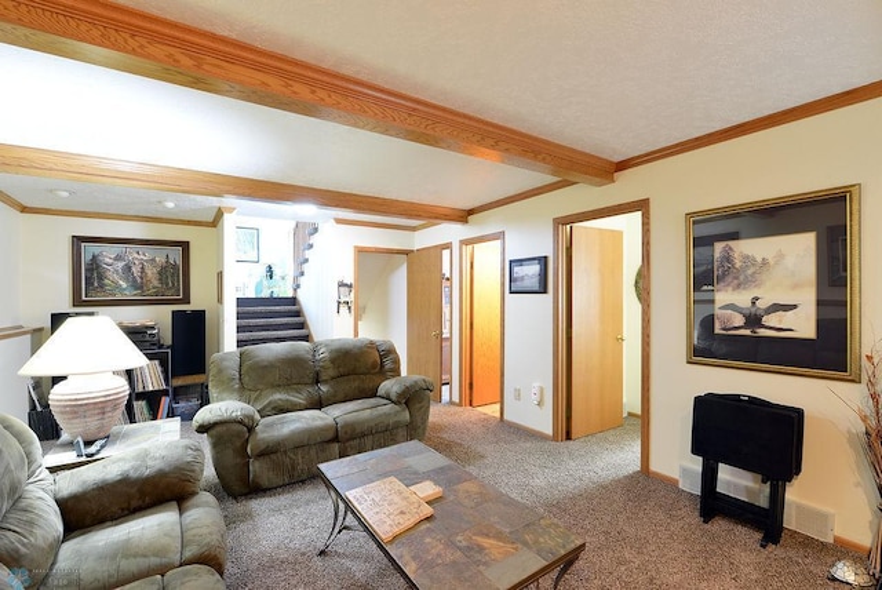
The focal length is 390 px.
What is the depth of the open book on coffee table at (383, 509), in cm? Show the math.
Opposite edges: (344, 494), (433, 514)
Real span ≈ 38.2 cm
Span in the image = √((433 - 344)² + (514 - 494)²) = 91 px
Depth = focal length · real span / span in the image = 390 · 38.2 / 91 = 163.7 cm
